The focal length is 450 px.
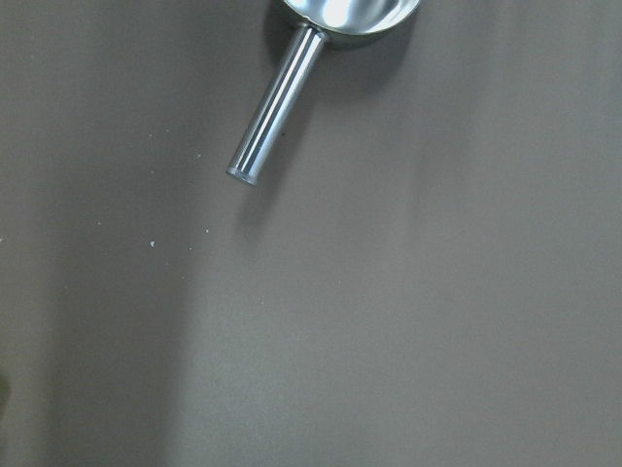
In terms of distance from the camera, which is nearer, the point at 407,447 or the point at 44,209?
the point at 44,209

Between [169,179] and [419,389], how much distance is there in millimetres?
224

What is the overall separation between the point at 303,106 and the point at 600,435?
1.039 feet

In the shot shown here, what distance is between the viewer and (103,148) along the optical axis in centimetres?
29.1

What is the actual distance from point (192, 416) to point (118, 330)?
78mm

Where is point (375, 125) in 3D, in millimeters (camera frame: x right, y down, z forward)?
(42, -71, 300)

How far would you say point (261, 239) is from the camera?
0.302 metres

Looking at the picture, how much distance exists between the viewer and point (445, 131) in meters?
0.303

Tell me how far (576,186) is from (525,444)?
0.187 meters

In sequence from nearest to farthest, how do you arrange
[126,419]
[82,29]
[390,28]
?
[390,28] < [82,29] < [126,419]

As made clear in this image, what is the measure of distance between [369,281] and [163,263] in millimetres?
139

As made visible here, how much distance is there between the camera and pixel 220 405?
0.309 meters

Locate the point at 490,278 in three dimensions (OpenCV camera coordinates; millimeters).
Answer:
(124, 32, 312)

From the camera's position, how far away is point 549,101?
305 millimetres

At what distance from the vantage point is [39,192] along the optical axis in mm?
291

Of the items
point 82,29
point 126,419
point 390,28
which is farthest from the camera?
point 126,419

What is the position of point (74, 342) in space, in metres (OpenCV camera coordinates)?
(-0.159, 0.074, 0.300)

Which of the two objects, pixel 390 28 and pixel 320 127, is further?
pixel 320 127

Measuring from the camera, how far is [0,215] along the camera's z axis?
0.290 metres

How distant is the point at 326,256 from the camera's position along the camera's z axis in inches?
12.01

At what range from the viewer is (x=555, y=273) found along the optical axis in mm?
314

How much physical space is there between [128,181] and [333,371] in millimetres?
188

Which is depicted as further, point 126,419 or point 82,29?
point 126,419
